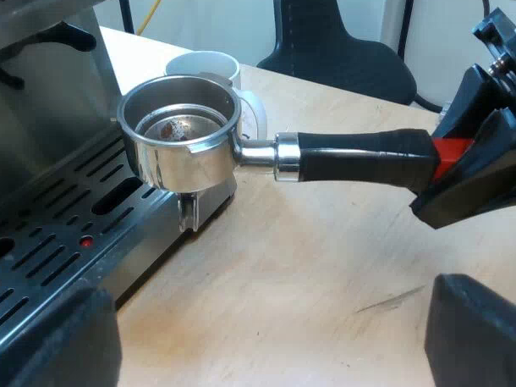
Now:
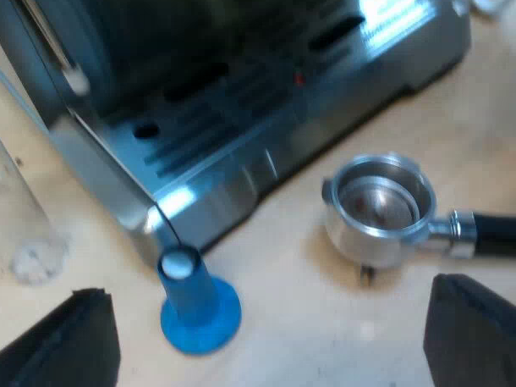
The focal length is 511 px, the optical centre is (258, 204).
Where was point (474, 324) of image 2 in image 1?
on the gripper
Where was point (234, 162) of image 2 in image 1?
hidden
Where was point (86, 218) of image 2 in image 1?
out of view
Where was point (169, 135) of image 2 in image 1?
out of view
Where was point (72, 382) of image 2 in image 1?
on the gripper
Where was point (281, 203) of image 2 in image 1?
hidden
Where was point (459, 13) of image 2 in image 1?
hidden
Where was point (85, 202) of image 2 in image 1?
out of view
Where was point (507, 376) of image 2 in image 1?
on the gripper
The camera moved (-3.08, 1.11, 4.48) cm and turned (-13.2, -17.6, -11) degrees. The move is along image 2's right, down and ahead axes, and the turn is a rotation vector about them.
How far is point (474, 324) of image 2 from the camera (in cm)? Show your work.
Same point in image 1: it moves with the camera, so can't triangulate
Estimated depth ≈ 9.8 cm
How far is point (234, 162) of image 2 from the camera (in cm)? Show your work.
Same point in image 1: hidden, so can't triangulate
Estimated depth ≈ 33.3 cm
